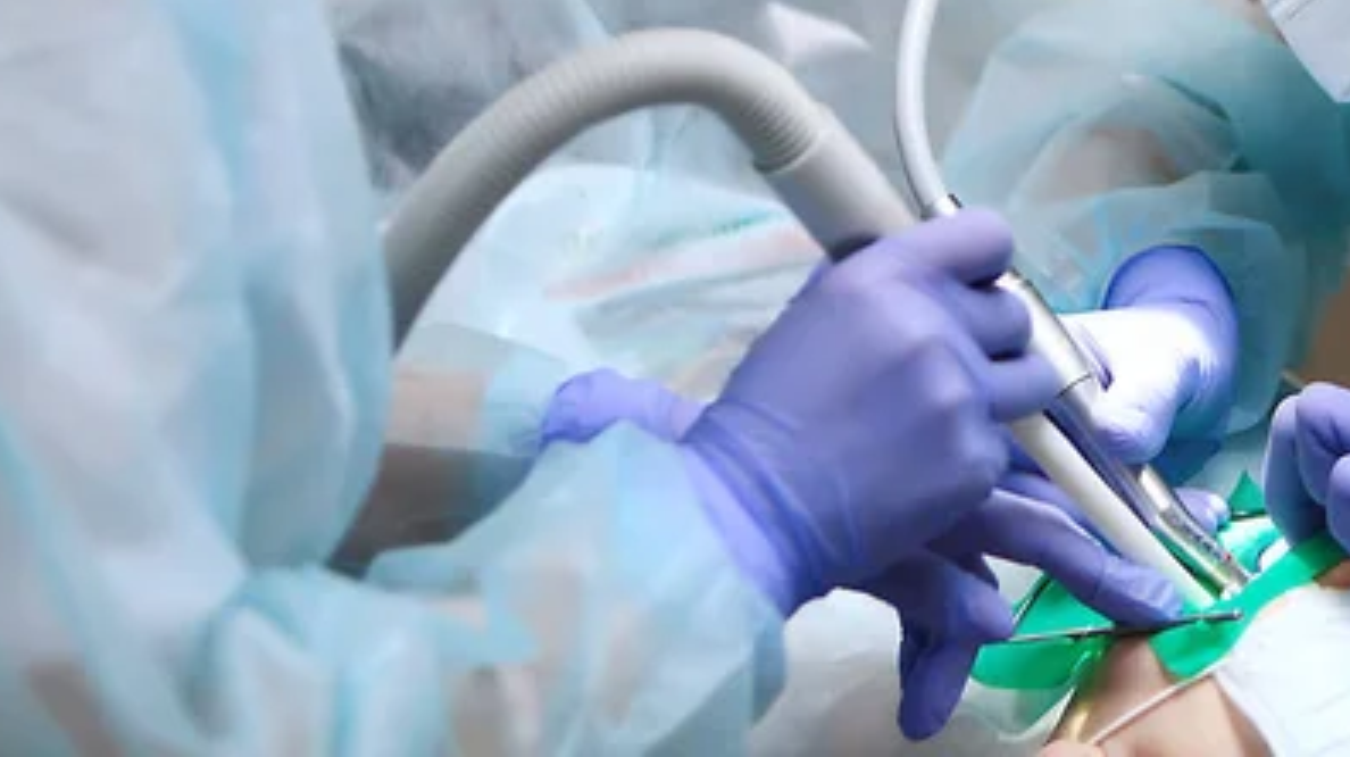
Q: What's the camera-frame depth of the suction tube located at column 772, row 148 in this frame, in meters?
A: 0.977m
